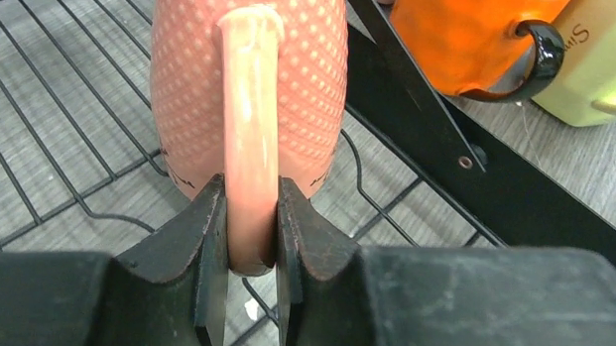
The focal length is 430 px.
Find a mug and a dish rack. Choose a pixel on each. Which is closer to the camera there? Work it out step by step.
Mug: pixel (248, 34), depth ~ 11.6 cm
Dish rack: pixel (0, 157), depth ~ 20.8 cm
Compare the depths: 11.6 < 20.8
Closer: mug
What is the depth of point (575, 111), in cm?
26.2
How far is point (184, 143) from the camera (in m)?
0.147
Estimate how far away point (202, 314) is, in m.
0.075
